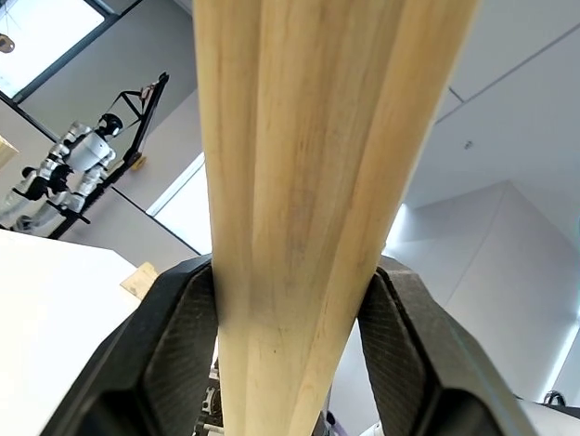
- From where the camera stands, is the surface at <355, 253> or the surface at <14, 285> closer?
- The surface at <355, 253>.
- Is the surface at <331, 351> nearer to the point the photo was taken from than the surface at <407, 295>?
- No.
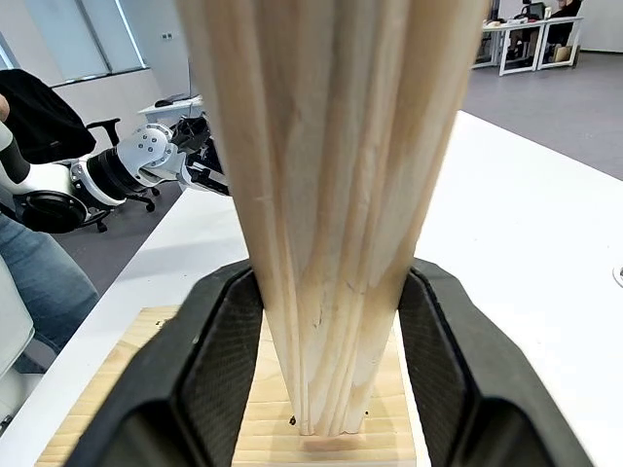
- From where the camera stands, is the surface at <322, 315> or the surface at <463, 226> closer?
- The surface at <322, 315>.
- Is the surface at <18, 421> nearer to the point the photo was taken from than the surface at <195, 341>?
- No.
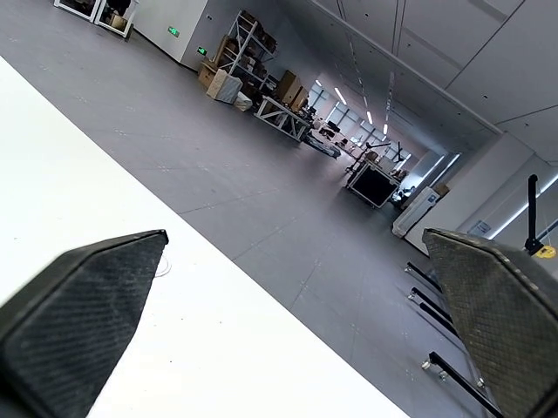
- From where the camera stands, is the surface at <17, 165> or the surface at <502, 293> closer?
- The surface at <502, 293>.
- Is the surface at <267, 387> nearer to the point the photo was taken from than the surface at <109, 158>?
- Yes.
